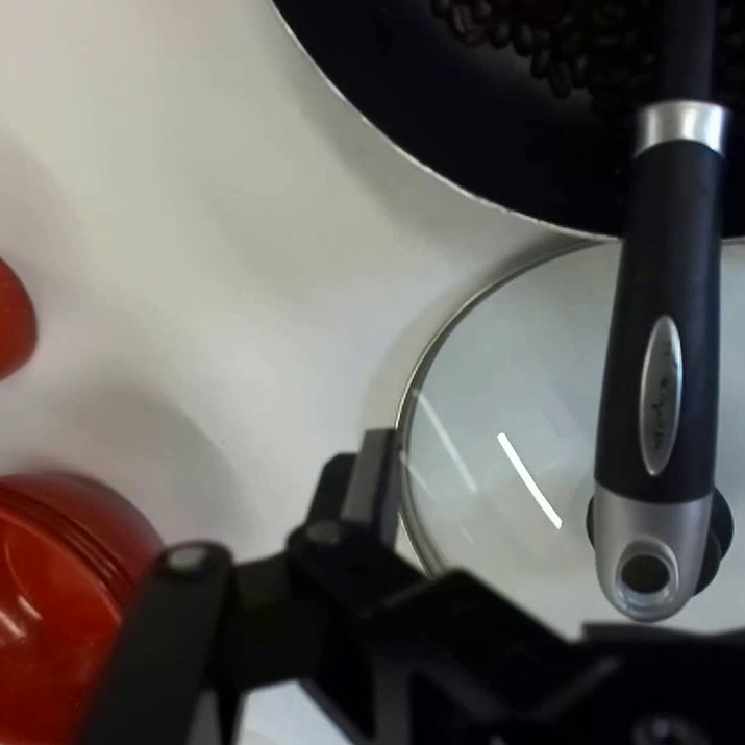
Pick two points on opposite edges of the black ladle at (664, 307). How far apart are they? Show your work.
Real span: about 2.6 cm
Edge pixels: (612, 307), (720, 309)
Apparent span = sqrt((720 - 612)^2 + (309 - 307)^2) = 108 px
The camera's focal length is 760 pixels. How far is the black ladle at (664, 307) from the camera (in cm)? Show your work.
Depth = focal length * real span / apparent span = 760 * 2.6 / 108 = 18.3 cm
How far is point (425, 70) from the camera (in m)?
0.273
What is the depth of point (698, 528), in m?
0.191
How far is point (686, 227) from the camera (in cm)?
18.7
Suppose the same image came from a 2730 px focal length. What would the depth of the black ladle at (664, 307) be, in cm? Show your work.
Depth = focal length * real span / apparent span = 2730 * 2.6 / 108 = 65.7 cm
